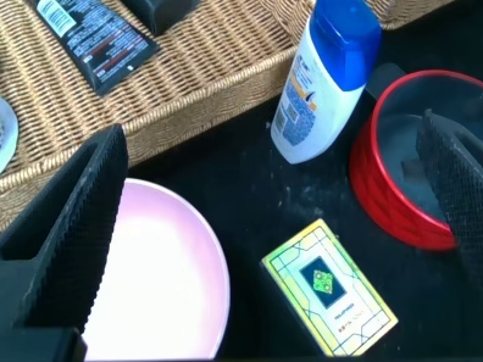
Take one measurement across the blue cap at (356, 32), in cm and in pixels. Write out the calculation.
Physical size ≈ 3.8 cm
Endpoints: (317, 52), (378, 21)
Size in pixels = √((378 - 317)² + (52 - 21)²) = 68 px
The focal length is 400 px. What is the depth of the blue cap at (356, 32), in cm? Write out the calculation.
Distance from the camera = focal length · physical size / size in pixels = 400 · 3.8 / 68 = 22.4 cm
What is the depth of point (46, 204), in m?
0.087
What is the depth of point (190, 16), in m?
0.417
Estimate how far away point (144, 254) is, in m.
0.306
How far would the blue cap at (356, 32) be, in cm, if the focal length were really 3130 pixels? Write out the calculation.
Distance from the camera = focal length · physical size / size in pixels = 3130 · 3.8 / 68 = 174.9 cm
